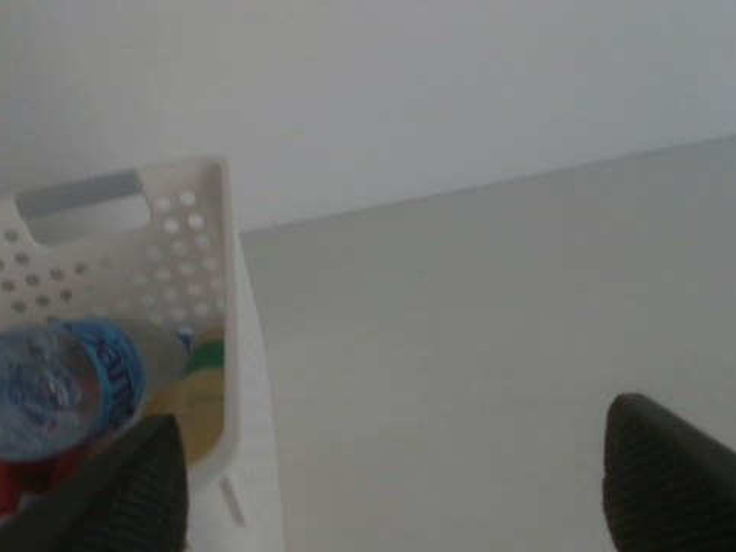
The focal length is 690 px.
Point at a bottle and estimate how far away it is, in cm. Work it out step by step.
Location: (52, 381)
Endpoints: (55, 322), (85, 441)
Apparent size = sqrt((85 - 55)**2 + (441 - 322)**2) = 123 px
Physical size ~ 6.5 cm
Depth = focal length * physical size / apparent size = 690 * 6.5 / 123 = 36.5 cm
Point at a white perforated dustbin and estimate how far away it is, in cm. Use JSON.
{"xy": [111, 246], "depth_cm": 42.0}
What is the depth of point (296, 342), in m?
0.510
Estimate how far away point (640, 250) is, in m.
0.535
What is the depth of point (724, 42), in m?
0.594
